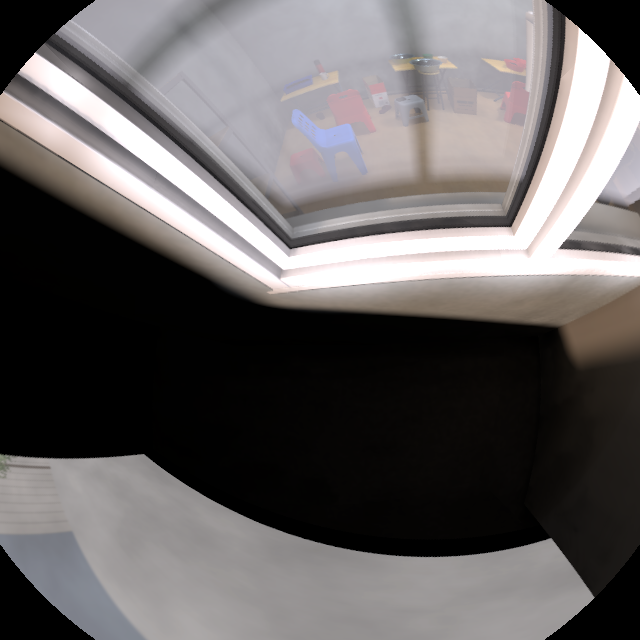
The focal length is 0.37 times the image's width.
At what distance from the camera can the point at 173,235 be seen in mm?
321

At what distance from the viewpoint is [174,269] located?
45.0 centimetres

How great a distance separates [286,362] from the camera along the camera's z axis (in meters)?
1.632

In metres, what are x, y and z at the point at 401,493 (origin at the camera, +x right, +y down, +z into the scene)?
(0.503, 1.072, 1.119)

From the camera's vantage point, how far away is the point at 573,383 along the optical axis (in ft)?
2.002

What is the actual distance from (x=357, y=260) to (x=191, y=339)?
215.6 centimetres

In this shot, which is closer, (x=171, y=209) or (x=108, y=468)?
(x=171, y=209)

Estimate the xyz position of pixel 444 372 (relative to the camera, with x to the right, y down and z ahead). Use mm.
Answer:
(728, 307, 1224)

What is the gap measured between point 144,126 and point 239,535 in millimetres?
2254

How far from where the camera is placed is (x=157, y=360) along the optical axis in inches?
90.32

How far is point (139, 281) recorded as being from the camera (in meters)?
0.511

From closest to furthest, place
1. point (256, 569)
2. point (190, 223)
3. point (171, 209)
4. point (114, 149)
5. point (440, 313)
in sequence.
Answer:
point (114, 149) → point (171, 209) → point (190, 223) → point (440, 313) → point (256, 569)

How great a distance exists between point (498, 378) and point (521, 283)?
0.981 meters

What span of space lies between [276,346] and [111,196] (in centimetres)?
153.6

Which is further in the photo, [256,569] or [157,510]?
[157,510]

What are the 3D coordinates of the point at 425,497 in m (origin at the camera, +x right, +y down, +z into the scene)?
(0.647, 1.088, 1.054)

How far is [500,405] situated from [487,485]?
0.518 metres

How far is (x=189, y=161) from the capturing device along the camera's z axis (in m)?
0.213

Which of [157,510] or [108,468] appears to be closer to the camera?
[157,510]

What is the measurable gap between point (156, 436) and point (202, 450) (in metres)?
0.910

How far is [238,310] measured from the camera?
2.540ft

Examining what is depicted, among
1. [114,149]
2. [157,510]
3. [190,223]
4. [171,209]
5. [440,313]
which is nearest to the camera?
[114,149]

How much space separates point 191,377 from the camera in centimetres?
198.7
